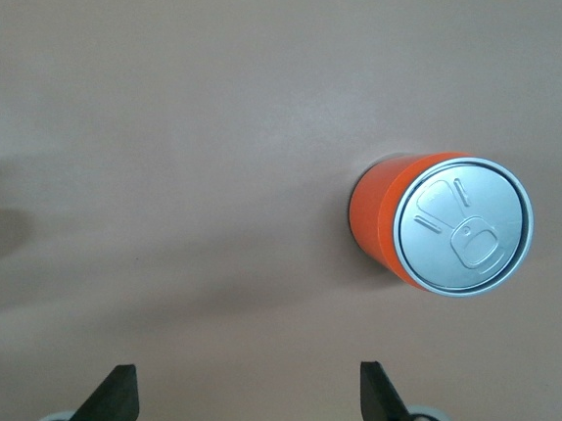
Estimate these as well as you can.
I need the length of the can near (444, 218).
24.6 cm

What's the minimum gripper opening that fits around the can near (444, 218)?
16.2 cm

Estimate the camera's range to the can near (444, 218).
43.2 cm

